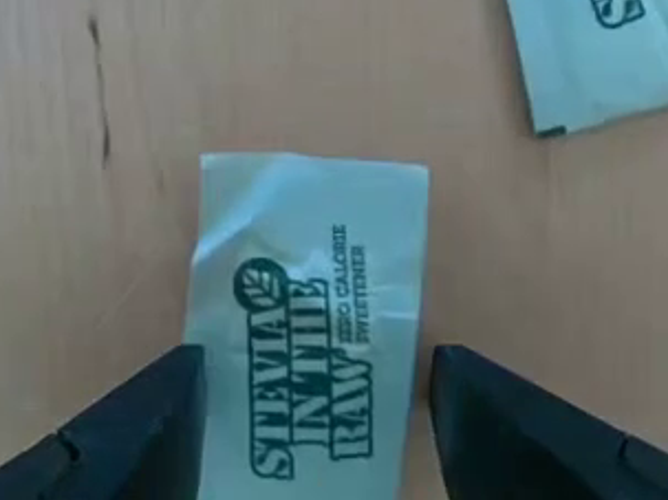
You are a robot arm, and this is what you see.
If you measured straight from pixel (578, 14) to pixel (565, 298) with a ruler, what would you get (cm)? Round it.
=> 4 cm
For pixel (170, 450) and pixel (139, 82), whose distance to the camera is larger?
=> pixel (139, 82)
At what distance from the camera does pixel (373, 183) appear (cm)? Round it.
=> 10 cm
